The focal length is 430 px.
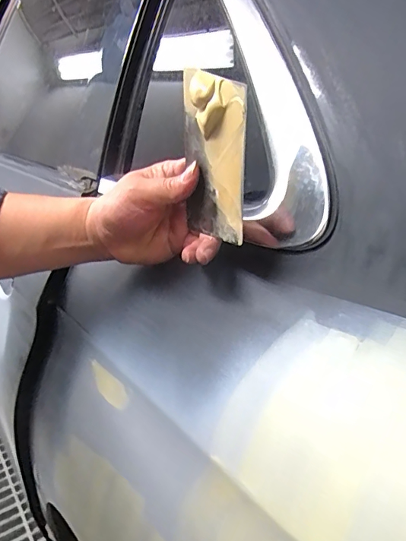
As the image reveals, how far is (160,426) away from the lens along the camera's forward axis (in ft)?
1.093

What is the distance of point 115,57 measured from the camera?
188.2 centimetres

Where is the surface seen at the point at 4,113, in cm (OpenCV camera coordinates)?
(-96.0, -75.8, 208.7)

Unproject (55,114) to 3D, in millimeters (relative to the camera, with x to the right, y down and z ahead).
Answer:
(-716, -756, 2091)

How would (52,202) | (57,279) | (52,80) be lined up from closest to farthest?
(52,202) → (57,279) → (52,80)

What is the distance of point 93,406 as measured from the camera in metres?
0.411

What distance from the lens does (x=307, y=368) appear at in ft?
0.897

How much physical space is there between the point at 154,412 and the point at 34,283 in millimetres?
250

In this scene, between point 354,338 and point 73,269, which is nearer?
point 354,338

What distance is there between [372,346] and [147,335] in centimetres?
18.4

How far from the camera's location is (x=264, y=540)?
10.04 inches

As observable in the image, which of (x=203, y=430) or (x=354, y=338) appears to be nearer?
(x=354, y=338)

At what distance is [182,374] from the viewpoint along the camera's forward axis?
1.072 feet

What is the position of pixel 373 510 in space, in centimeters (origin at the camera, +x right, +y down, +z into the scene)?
(9.1, 12.8, 23.1)

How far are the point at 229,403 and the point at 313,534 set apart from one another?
8.9 centimetres

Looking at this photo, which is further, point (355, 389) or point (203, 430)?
point (203, 430)

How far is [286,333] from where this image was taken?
287mm

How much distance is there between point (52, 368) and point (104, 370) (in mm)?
107

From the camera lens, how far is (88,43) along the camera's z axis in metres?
2.019

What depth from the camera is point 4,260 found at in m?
0.371

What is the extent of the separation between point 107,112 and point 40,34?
60.6 centimetres

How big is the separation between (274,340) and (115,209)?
156 mm

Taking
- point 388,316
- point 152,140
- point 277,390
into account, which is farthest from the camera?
point 152,140
